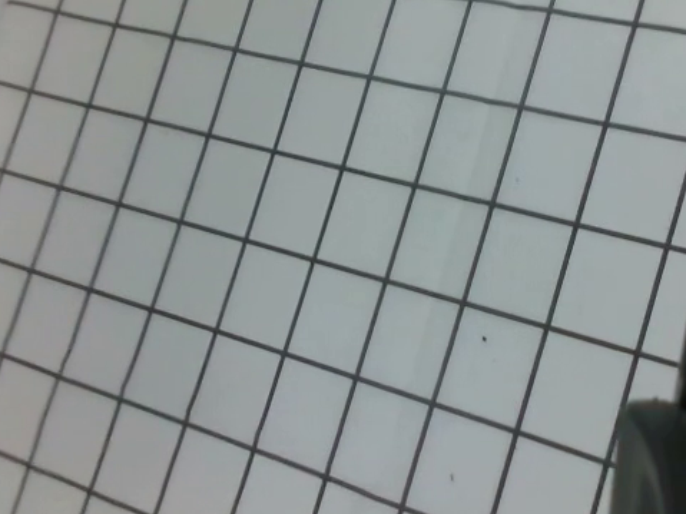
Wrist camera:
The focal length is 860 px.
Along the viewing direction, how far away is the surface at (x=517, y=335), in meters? 0.395 meters
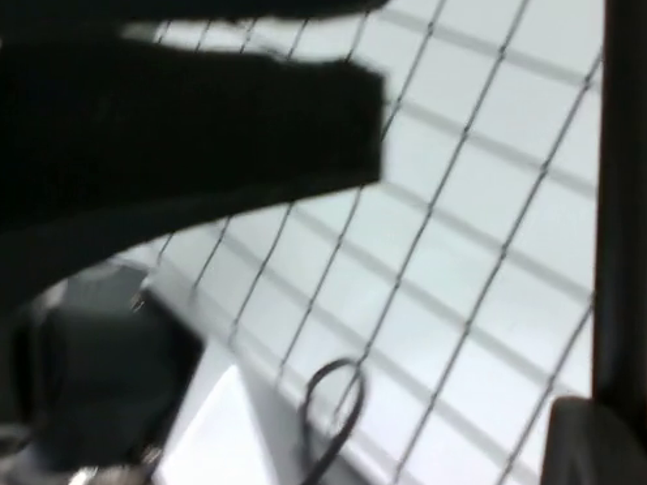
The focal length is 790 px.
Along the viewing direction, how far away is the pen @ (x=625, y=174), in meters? 0.094 meters
